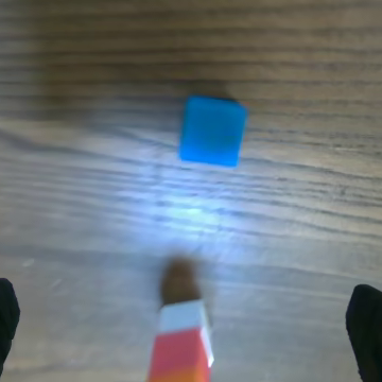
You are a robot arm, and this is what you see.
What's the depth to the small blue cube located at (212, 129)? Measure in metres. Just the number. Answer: 0.148
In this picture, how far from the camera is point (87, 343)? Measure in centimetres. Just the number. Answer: 22.2
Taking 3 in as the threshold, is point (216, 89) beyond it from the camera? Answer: Yes
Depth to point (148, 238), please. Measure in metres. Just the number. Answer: 0.196
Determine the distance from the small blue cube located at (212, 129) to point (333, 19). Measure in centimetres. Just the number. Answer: 7.9
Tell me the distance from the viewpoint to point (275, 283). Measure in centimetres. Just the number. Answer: 20.6
